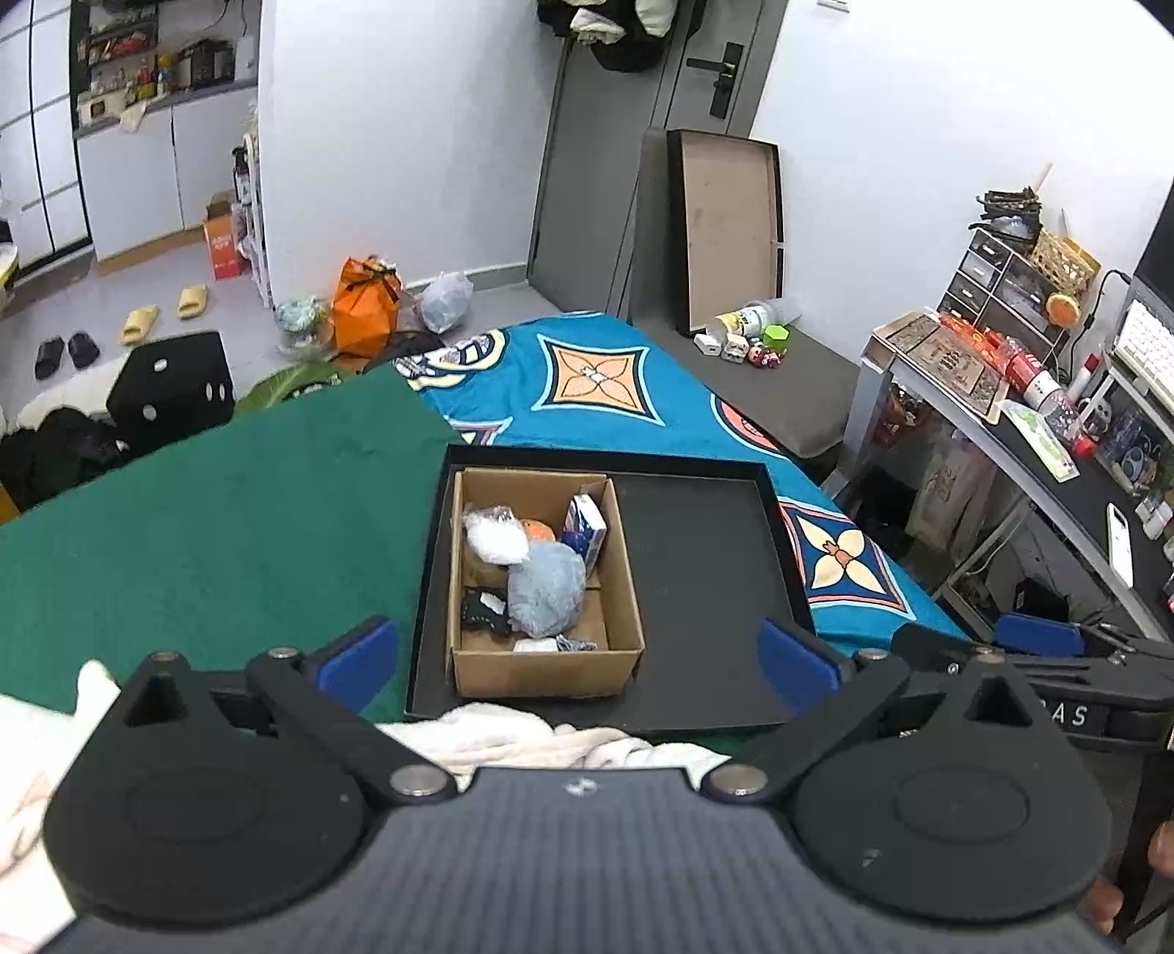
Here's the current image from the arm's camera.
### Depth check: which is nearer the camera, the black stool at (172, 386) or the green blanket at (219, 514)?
green blanket

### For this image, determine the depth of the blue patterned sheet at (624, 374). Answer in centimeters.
84.2

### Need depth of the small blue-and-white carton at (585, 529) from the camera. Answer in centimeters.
53.0

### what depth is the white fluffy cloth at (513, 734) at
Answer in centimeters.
39.0

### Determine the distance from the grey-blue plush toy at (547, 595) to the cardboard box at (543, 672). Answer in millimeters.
74

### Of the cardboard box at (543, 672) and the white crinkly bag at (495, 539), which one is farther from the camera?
white crinkly bag

